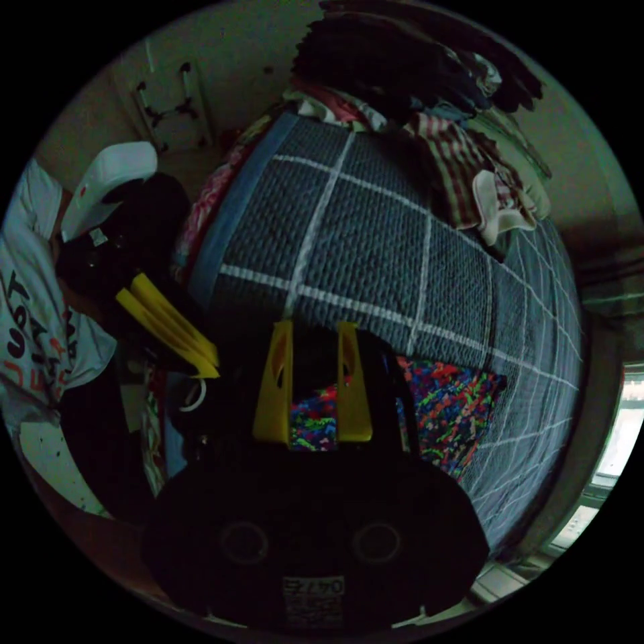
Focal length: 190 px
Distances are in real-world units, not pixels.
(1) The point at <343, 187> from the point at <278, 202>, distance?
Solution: ~12.0 centimetres
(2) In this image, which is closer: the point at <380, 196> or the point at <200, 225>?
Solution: the point at <200, 225>
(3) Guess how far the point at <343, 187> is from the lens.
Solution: ~28.5 centimetres
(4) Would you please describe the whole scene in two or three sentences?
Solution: In a dim room, a black gripper with yellow jaws is held over a bed covered in a blue-grey fabric with white grid lines, where a brightly multicoloured cloth lies. Clothes, including a plaid garment, are heaped at the far side of the bed. On the left, a person in a light shirt with lettering is next to a second gripper with yellow jaws, and bright light comes in at the right.
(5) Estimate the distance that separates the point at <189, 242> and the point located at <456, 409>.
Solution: ~58.1 centimetres
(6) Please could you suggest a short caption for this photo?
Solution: Yellow-jawed grippers over a checked bed
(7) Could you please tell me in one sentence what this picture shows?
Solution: A fisheye view shows a black gripper with yellow jaws over a bed with a blue-grey checked cover, with a colourful patterned cloth in front of it and clothes piled at the far side.
